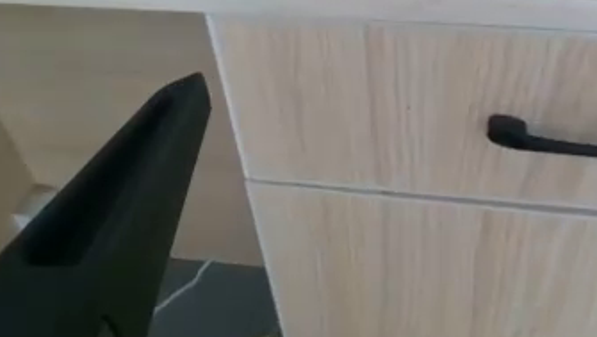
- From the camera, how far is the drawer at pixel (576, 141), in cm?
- The camera is 33.1 cm from the drawer at pixel (576, 141).
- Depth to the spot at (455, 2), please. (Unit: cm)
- Estimated at 28.8 cm.
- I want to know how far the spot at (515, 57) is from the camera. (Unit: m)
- I'd estimate 0.300 m.
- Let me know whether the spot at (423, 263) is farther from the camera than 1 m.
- no
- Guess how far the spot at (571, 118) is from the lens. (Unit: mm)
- Around 320 mm.
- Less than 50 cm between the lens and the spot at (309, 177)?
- yes
